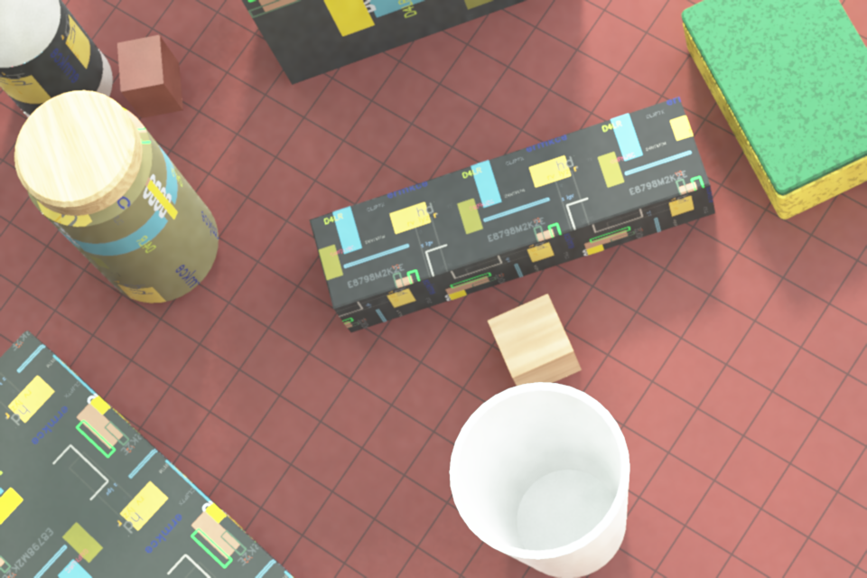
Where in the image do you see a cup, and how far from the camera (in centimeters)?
(544, 479), 102.0 centimeters

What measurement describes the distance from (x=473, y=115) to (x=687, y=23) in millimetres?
118

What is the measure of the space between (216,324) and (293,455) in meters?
0.08

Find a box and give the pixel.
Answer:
[513, 216]

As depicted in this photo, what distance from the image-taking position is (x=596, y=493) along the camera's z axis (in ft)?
3.32

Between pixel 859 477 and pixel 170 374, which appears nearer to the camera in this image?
pixel 859 477

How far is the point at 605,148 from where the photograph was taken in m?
1.03

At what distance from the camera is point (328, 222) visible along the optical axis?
1044 millimetres

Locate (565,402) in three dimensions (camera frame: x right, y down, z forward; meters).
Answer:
(0.057, 0.049, 0.943)

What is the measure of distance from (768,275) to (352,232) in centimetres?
19.7

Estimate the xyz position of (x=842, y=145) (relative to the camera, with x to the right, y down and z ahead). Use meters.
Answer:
(0.188, -0.066, 1.010)

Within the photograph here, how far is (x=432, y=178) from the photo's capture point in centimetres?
108.4

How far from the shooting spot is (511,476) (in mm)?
997

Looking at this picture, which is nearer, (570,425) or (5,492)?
(570,425)

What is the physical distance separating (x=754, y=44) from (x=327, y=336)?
9.73 inches

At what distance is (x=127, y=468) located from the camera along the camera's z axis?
1.03m

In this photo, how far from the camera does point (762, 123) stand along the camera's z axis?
3.349 feet

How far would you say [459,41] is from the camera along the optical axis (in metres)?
1.11
